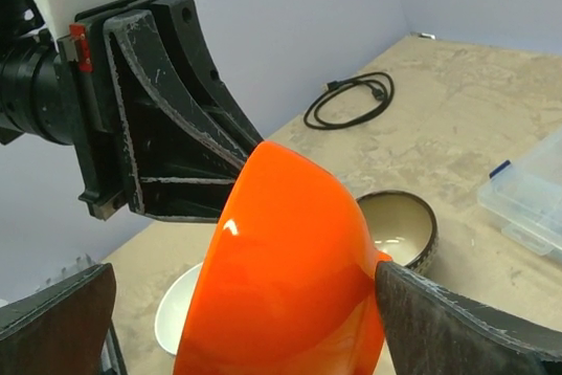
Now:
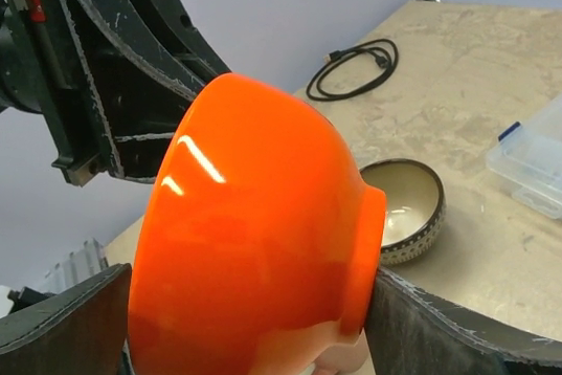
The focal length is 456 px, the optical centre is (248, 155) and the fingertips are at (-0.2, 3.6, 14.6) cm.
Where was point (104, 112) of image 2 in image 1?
[133, 155]
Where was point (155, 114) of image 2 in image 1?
[180, 159]
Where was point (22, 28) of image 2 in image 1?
[69, 76]
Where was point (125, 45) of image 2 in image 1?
[162, 99]
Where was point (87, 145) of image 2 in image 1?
[111, 180]
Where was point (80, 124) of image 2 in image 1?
[107, 161]
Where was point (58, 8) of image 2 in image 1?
[104, 62]
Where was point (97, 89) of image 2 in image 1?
[131, 134]
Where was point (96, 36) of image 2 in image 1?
[136, 88]
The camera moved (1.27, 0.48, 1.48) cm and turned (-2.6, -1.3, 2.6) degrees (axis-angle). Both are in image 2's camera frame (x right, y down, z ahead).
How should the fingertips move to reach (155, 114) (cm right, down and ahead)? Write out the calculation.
Match in image 1: (180, 159)
Lens distortion: small
Without the rotation = (180, 159) rotated by (2.6, 1.3, -2.6) degrees = (190, 141)
Parallax in x = 190 − 155 = 35 px
Pixels from centre = 190 − 248 = -58 px
Depth = (focal length × move right − pixels from centre × move ahead) ÷ parallax = (456 × 1.27 − (-58) × 1.48) ÷ 35 = (579.12 − (-85.84)) ÷ 35 = 664.96 ÷ 35 = 19.0 cm
Right of the camera = (x − centre x) × depth ÷ focal length = (155 − 248) × 19.0 ÷ 456 = -3.9 cm
Down from the camera = (y − centre y) × depth ÷ focal length = (114 − 155) × 19.0 ÷ 456 = -1.7 cm
Offset = (right, down, depth) − fingertips = (-3.9, -1.7, 19.0) − (-0.2, 3.6, 14.6) = (-3.7, -5.3, 4.4) cm
Between the fingers? no
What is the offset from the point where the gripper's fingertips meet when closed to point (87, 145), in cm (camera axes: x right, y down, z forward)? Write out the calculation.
Match in image 1: (111, 180)
Lens distortion: small
Without the rotation = (111, 180) rotated by (2.6, 1.3, -2.6) degrees = (123, 165)
Parallax in x = 123 − 87 = 36 px
Pixels from centre = 123 − 248 = -125 px
Depth = (focal length × move right − pixels from centre × move ahead) ÷ parallax = (456 × 1.27 − (-125) × 1.48) ÷ 36 = (579.12 − (-185)) ÷ 36 = 764.12 ÷ 36 = 21.2 cm
Right of the camera = (x − centre x) × depth ÷ focal length = (87 − 248) × 21.2 ÷ 456 = -7.5 cm
Down from the camera = (y − centre y) × depth ÷ focal length = (145 − 155) × 21.2 ÷ 456 = -0.5 cm
Offset = (right, down, depth) − fingertips = (-7.5, -0.5, 21.2) − (-0.2, 3.6, 14.6) = (-7.3, -4.1, 6.6) cm
Between the fingers? no
